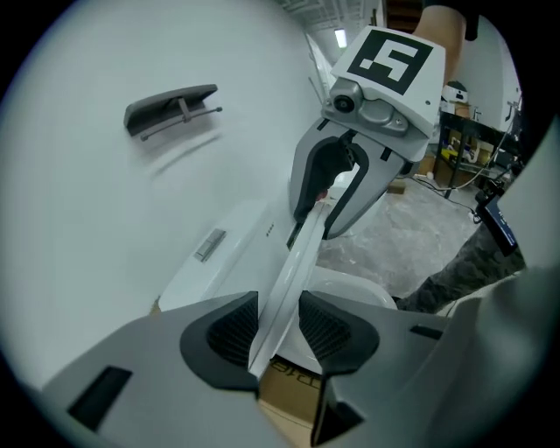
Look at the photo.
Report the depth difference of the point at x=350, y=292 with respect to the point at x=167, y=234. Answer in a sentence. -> The point at x=350, y=292 sits 58 millimeters further back.
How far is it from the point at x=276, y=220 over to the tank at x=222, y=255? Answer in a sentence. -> The distance is about 651 millimeters.
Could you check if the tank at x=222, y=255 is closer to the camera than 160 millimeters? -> No.
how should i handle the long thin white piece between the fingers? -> keep a gentle, steady grip on it and move it slowly so it doesn't slip or bend.
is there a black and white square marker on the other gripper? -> yes, there's a black and white square marker on top of it.
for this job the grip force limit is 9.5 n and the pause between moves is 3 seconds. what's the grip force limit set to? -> 9.5 n
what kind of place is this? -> an indoor workspace with white panels
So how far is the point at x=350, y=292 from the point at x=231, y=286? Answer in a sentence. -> It comes to 390 millimeters.
